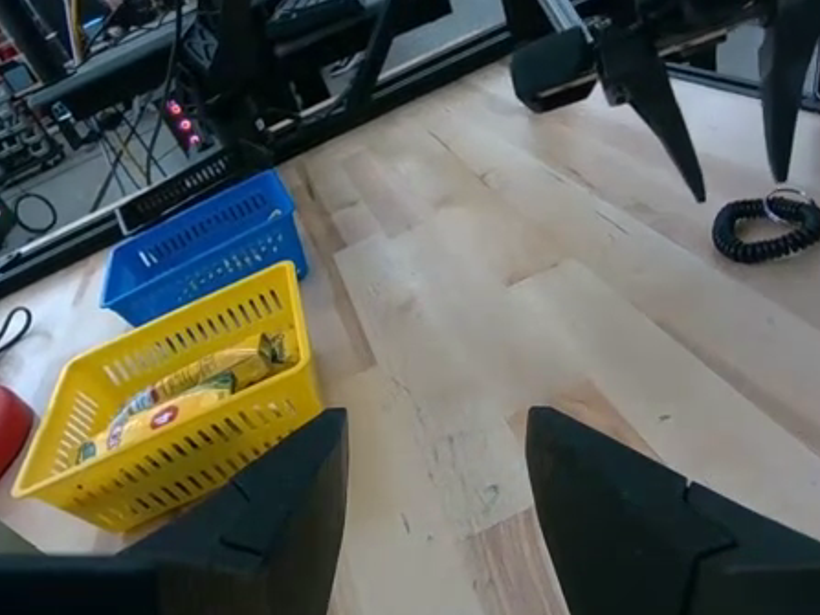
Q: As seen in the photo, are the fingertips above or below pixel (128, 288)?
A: below
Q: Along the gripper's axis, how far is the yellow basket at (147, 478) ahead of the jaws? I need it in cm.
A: 14.9
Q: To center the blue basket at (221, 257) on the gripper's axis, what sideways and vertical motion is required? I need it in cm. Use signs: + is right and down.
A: [-12.9, 4.3]
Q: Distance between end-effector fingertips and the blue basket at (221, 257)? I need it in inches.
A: 13.5
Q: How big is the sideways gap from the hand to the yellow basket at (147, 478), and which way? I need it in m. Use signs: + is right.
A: -0.127
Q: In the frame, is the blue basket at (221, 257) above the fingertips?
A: yes
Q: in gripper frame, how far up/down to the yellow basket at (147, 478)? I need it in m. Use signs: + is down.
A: 0.113
